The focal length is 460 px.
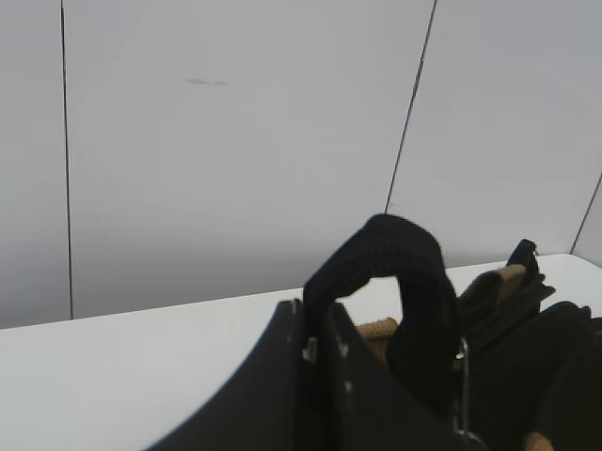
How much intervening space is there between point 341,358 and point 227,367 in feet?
1.199

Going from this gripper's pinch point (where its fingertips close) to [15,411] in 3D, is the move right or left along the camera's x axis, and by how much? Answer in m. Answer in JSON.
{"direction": "left", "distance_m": 0.221}

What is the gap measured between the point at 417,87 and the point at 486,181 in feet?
0.628

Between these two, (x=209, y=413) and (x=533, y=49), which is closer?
(x=209, y=413)

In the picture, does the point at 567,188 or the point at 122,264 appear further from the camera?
the point at 567,188

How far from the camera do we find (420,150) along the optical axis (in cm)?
60.0

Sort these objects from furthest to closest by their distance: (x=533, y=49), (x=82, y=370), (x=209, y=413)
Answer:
(x=533, y=49), (x=82, y=370), (x=209, y=413)

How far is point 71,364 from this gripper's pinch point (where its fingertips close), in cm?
36.5

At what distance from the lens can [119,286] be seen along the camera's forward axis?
52.6cm

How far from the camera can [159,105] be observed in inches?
18.25

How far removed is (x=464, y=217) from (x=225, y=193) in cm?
35.6

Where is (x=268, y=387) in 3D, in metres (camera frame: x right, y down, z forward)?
(-0.006, 0.029, 0.078)

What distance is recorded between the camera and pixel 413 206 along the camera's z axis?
0.633 m

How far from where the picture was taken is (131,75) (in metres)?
0.442

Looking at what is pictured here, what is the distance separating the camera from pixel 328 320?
104mm

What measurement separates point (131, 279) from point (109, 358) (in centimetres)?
12.5

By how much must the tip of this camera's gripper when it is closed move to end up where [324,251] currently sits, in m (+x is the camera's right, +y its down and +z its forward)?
(0.026, 0.019, 0.493)

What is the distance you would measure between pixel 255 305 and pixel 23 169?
26.8 cm

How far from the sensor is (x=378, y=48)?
1.712ft

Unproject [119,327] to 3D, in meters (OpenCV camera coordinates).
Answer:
(-0.181, 0.113, 0.458)

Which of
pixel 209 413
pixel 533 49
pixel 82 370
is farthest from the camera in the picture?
pixel 533 49

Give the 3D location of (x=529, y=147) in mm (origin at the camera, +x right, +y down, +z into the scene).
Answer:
(320, -92, 661)

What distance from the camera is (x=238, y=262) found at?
57.3 centimetres

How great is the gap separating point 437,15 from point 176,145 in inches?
12.89

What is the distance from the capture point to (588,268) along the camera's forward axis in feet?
2.365

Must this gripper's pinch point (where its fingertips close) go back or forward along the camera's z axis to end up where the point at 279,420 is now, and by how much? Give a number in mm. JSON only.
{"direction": "back", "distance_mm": 52}

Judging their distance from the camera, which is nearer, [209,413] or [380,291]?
[209,413]
